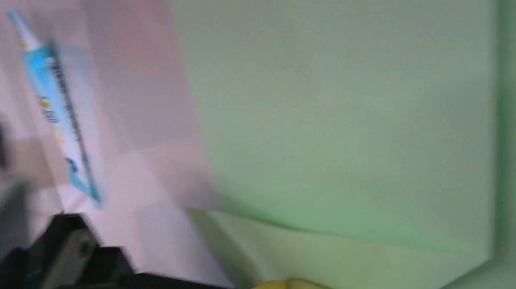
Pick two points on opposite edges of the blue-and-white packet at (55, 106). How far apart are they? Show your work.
True size: about 15.9 cm
Endpoints: (30, 26), (84, 194)
Apparent size = sqrt((84 - 30)^2 + (194 - 26)^2) = 176 px
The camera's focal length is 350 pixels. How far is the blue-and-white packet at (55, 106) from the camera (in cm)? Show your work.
Depth = focal length * true size / apparent size = 350 * 15.9 / 176 = 31.6 cm
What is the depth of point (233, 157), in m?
0.119
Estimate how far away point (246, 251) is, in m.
0.118
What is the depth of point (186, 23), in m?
0.117
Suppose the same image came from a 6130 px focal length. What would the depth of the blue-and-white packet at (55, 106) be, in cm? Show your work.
Depth = focal length * true size / apparent size = 6130 * 15.9 / 176 = 553.8 cm
